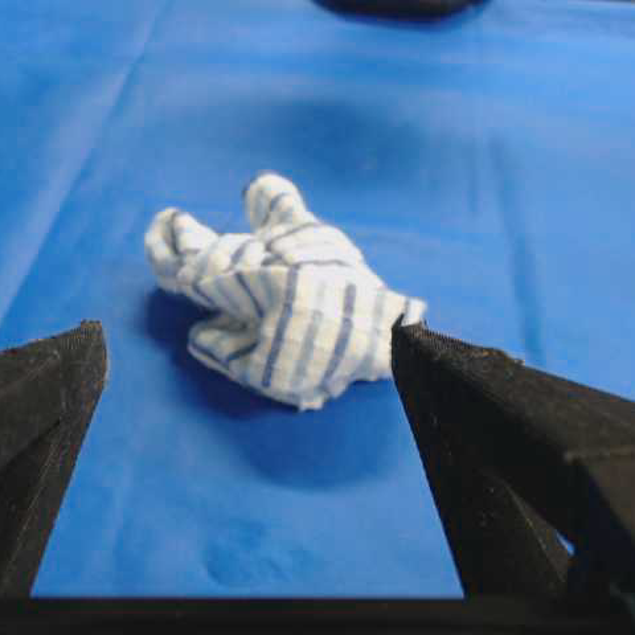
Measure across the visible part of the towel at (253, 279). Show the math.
Actual span ≈ 13.5 cm
Endpoints: (173, 207), (365, 380)
Apparent span = √((365 − 173)² + (380 − 207)²) = 258 px
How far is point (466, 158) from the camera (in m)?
0.58
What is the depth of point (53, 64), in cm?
66.1
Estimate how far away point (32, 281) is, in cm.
48.1
